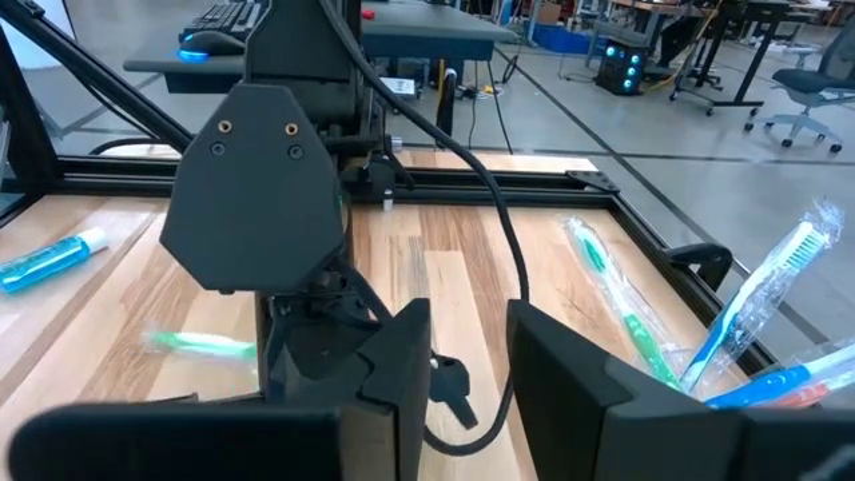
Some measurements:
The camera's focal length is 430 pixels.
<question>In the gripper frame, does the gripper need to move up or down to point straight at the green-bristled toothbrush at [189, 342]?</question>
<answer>Down</answer>
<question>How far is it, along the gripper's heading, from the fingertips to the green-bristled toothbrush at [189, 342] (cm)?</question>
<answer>About 20.7 cm</answer>
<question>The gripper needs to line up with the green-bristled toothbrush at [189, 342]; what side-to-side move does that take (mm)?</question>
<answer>Left by 208 mm</answer>
